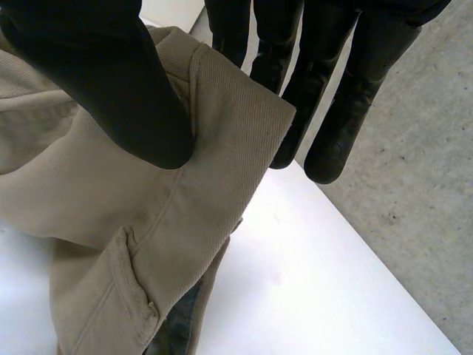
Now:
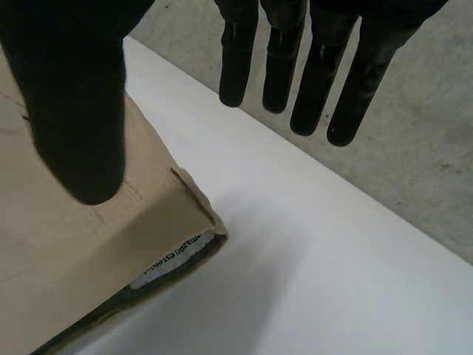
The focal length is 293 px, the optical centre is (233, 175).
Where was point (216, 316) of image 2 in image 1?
out of view
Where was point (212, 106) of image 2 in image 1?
[294, 178]
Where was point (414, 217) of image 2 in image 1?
[456, 338]
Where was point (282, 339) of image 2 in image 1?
out of view
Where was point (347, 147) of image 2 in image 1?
[406, 250]
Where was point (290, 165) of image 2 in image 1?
[351, 253]
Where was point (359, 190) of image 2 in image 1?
[407, 293]
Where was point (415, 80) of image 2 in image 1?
out of view
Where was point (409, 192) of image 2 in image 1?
[457, 312]
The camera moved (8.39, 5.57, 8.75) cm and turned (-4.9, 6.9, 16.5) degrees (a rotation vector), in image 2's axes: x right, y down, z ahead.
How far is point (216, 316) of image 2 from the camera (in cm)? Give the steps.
In image 1: out of view, so can't triangulate
Estimated depth ≈ 24.6 cm
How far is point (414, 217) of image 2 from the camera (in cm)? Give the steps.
In image 1: (456, 338)
Lens distortion: small
Without the rotation = (456, 338) rotated by (4.9, -6.9, -16.5) degrees = (428, 239)
Parallax in y = 239 − 217 = 22 px
Pixels from centre = 239 − 175 = 64 px
Depth = (focal length × move down − pixels from centre × move ahead) / parallax = (293 × 5.57 − 64 × 8.75) / 22 = (1632.01 − 560) / 22 = 1072.01 / 22 = 48.7 cm
